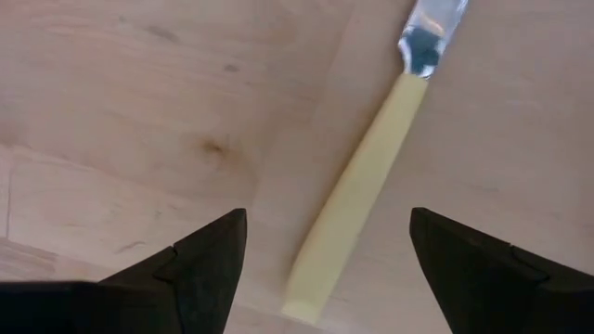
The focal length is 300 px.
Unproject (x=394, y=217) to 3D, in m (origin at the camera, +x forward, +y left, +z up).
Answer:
(0.138, -0.044, -0.022)

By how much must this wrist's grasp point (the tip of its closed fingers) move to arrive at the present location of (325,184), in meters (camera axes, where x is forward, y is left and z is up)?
(0.022, -0.001, 0.012)

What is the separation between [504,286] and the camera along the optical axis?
0.064 meters

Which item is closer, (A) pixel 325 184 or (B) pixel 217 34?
(B) pixel 217 34

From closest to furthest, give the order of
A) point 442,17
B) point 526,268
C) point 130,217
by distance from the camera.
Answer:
1. point 526,268
2. point 442,17
3. point 130,217

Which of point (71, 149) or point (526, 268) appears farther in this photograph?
point (71, 149)

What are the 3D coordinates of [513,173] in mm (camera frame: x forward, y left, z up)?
(132, -95, -2)

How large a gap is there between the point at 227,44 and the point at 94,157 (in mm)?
73

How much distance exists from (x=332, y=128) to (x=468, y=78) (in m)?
0.057

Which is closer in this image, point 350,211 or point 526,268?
point 526,268

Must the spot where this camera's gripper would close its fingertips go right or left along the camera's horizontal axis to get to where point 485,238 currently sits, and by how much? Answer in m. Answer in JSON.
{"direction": "right", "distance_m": 0.039}

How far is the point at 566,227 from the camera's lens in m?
0.142

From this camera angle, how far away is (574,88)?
0.121 metres

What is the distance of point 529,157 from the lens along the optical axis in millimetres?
130

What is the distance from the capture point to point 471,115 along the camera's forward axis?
0.405 feet

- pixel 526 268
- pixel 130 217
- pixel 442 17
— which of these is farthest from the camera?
pixel 130 217

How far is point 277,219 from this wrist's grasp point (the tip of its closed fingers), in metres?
0.034

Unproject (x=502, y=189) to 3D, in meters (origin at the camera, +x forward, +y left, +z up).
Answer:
(0.135, -0.092, -0.009)

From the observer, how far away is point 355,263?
14.5 centimetres

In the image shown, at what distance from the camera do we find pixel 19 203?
130 mm

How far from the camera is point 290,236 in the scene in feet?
0.456

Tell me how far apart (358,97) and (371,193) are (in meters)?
0.042

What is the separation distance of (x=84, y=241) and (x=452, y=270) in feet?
0.495

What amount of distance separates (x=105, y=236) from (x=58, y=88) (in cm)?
6.6

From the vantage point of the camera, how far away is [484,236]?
0.081 m

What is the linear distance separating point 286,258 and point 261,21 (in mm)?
102

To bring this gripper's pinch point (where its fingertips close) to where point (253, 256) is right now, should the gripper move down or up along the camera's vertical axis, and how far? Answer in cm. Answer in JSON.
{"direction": "down", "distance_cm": 2.3}
